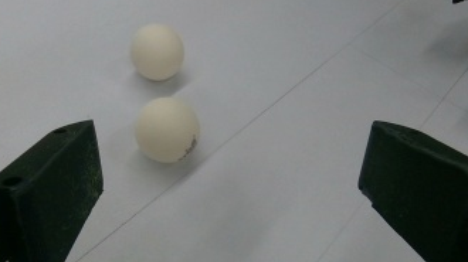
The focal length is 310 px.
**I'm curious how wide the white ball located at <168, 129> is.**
roughly 0.038 metres

